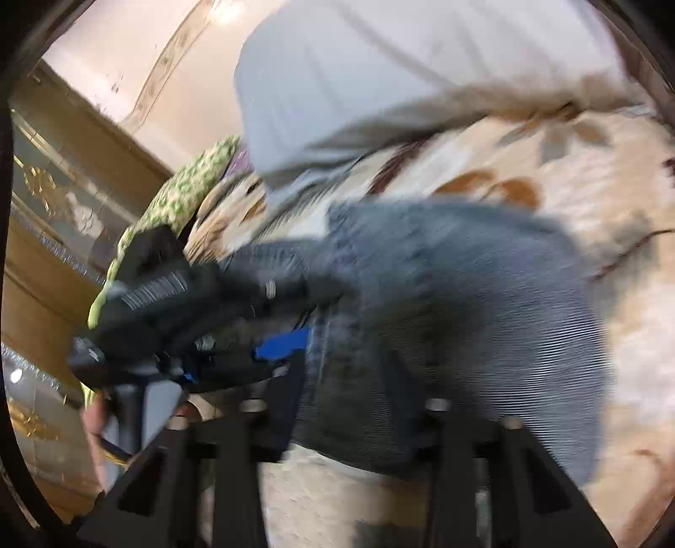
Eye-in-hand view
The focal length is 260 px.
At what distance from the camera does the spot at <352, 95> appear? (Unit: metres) 0.259 m.
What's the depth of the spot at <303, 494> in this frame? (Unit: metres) 0.158 m.
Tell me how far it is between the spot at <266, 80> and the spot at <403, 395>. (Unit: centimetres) 46.2 cm.
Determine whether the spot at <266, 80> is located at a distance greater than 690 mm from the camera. No.
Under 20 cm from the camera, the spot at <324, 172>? No.
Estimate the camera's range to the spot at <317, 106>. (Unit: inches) 11.3 in.
